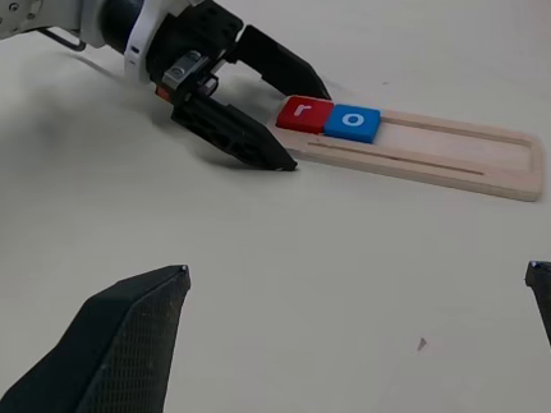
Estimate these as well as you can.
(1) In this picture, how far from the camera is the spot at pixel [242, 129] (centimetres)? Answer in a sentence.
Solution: The estimated depth of the spot at pixel [242, 129] from the camera is 28.9 centimetres.
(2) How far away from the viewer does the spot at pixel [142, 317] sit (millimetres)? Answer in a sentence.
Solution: The distance between the lens and the spot at pixel [142, 317] is 78 millimetres.
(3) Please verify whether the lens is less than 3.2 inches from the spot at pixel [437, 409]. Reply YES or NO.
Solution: NO
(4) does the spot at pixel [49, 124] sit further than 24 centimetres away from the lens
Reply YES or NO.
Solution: YES
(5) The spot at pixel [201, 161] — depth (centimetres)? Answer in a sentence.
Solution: From where the picture was taken, the spot at pixel [201, 161] is about 31.3 centimetres away.
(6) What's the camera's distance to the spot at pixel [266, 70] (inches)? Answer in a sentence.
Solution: Measured from the camera, the spot at pixel [266, 70] is 13.5 inches away.
